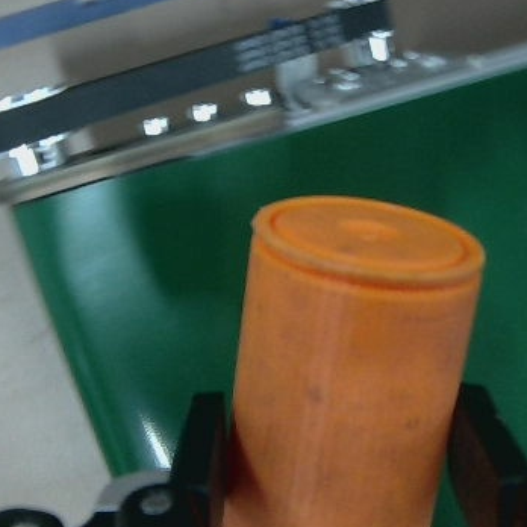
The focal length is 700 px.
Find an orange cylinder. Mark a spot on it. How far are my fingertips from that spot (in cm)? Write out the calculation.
Where the fingertips would meet: at (334, 428), depth ~ 16.0 cm
Orange cylinder: at (361, 288), depth ~ 12.5 cm
Ahead = object depth - fingertip depth = 12.5 - 16.0 = -3.5 cm
Right of the fingertips ~ 0.2 cm
Down from the fingertips ~ -3.8 cm
Total distance = sqrt(ahead**2 + right**2 + down**2) = sqrt((-3.5)**2 + 0.2**2 + (-3.8)**2) = 5.2 cm
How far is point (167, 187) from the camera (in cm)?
18.5
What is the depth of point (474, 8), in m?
0.255
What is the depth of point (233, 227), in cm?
18.9
